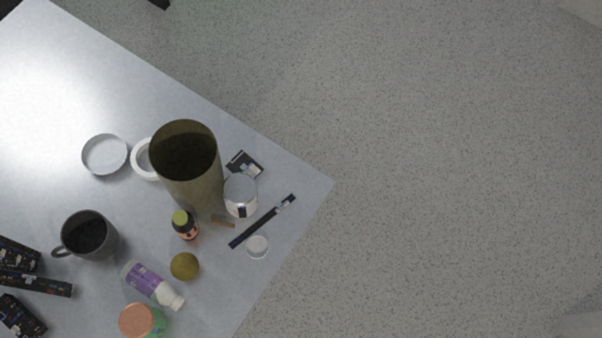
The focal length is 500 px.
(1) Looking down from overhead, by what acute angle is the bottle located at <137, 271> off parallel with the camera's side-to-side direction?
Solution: 33°
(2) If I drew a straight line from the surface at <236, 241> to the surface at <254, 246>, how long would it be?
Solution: 41 mm
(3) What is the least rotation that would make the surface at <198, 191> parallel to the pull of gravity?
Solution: 0°
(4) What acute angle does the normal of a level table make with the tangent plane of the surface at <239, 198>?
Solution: 88°
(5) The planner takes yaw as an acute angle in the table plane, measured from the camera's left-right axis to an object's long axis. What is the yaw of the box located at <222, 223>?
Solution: 11°
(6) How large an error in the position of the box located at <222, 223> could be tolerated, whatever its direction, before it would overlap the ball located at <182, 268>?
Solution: 83 mm
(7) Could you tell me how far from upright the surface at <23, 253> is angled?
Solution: 0°
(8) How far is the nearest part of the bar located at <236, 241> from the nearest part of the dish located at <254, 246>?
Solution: 7 mm
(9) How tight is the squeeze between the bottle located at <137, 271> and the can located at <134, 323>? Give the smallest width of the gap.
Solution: 8 mm
